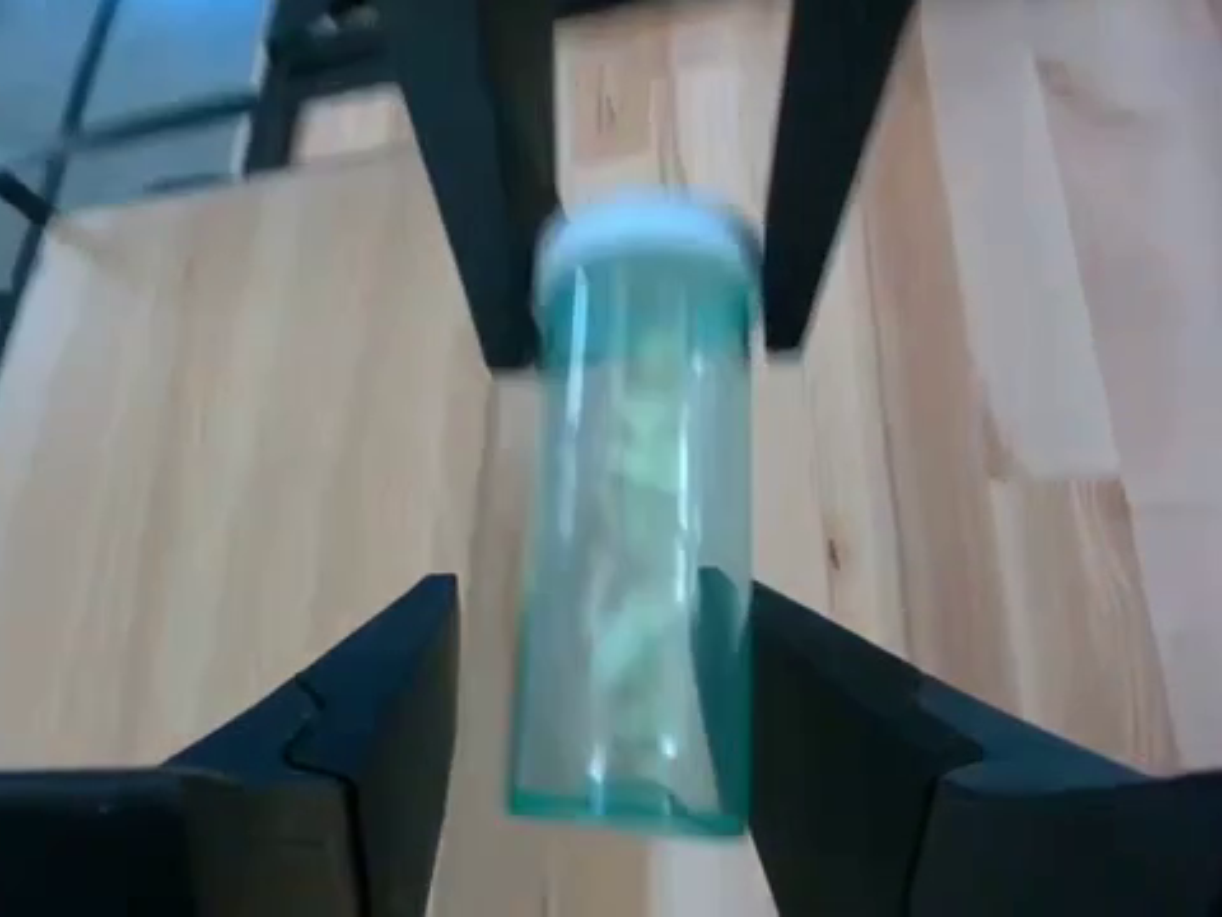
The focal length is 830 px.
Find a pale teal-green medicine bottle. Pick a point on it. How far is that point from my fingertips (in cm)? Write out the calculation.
Where the fingertips would meet: pixel (579, 610), depth ≈ 11.0 cm
Pale teal-green medicine bottle: pixel (632, 645), depth ≈ 7.7 cm
Ahead = object depth - fingertip depth = 7.7 - 11.0 = -3.3 cm
Right of the fingertips ≈ 0.2 cm
Down from the fingertips ≈ -0.2 cm
Straight-line distance = √(ahead² + right² + down²) = √((-3.3)² + 0.2² + (-0.2)²) = 3.3 cm
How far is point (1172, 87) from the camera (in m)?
0.35
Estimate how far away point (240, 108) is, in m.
0.53
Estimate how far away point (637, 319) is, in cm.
9.0
